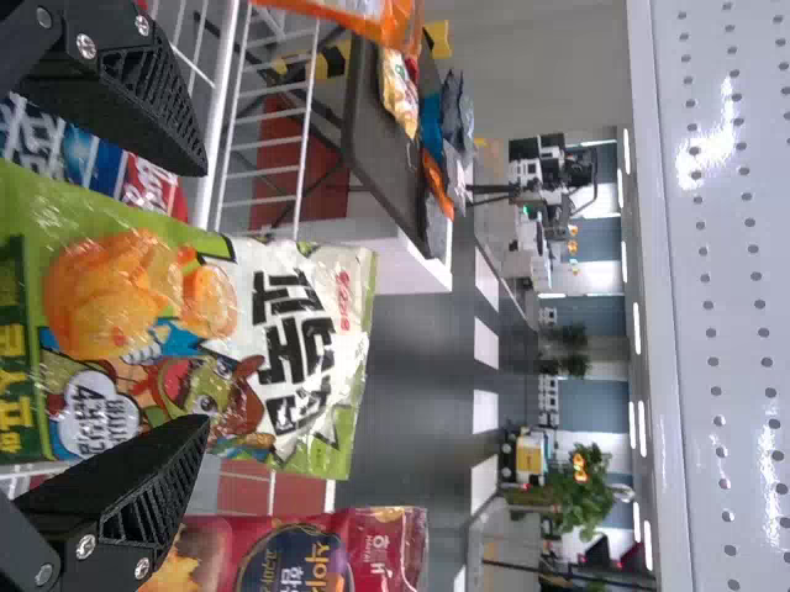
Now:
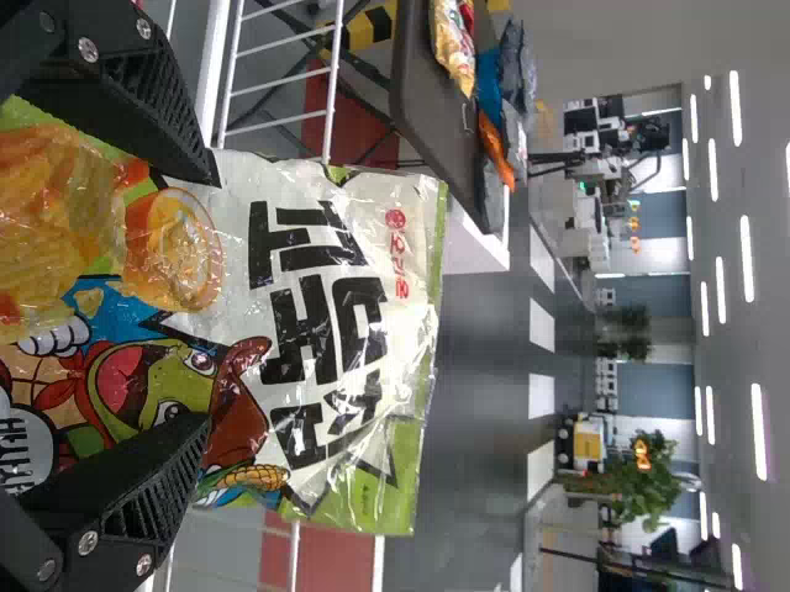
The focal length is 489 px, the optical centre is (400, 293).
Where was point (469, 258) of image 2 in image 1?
[414, 279]
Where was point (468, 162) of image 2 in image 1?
[411, 194]
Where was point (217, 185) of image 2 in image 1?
[234, 261]
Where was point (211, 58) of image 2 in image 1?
[209, 149]
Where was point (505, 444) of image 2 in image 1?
[450, 459]
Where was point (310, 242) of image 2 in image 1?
[289, 296]
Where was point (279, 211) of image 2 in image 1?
[271, 277]
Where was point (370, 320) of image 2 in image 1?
[324, 344]
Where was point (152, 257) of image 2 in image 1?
[196, 306]
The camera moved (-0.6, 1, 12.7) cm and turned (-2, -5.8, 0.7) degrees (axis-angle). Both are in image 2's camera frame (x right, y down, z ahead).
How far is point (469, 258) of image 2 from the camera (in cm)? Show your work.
Same point in image 1: (414, 279)
Lens distortion: small
Without the rotation = (414, 279) rotated by (2, 5.8, -0.7) degrees = (464, 261)
Parallax in x = 464 − 469 = -5 px, too small to triangulate
Estimated depth ≈ 210.0 cm
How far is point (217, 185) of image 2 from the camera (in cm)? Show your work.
Same point in image 1: (234, 261)
Lens distortion: small
Without the rotation = (234, 261) rotated by (2, 5.8, -0.7) degrees = (287, 247)
Parallax in x = 287 − 217 = 70 px
Pixels from centre = 287 − 400 = -113 px
Depth = (focal length × move right − pixels from centre × move ahead) ÷ parallax = (489 × (-0.6) − (-113) × 12.7) ÷ 70 = (-293.4 − (-1435.1)) ÷ 70 = 1141.7 ÷ 70 = 16.3 cm
